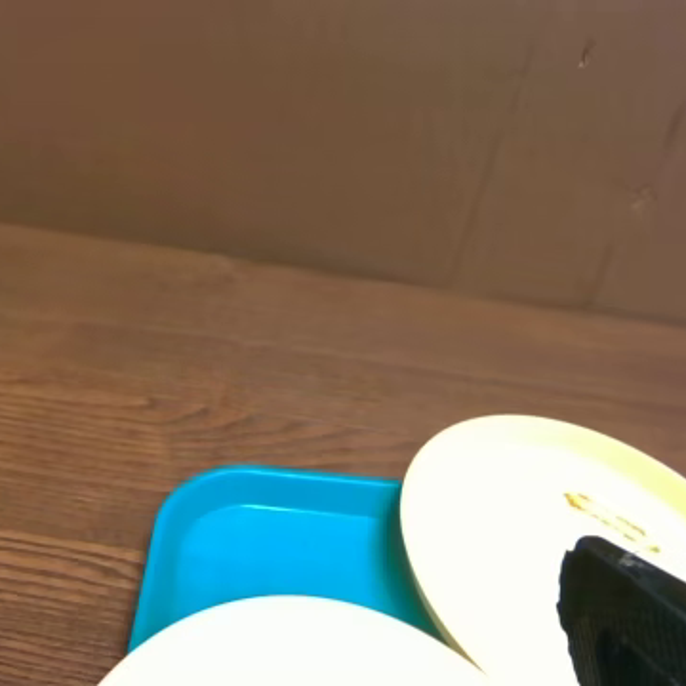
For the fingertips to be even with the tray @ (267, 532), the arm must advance 170 mm.
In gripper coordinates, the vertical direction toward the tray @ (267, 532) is down.
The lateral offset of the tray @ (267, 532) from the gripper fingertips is 2 mm right.
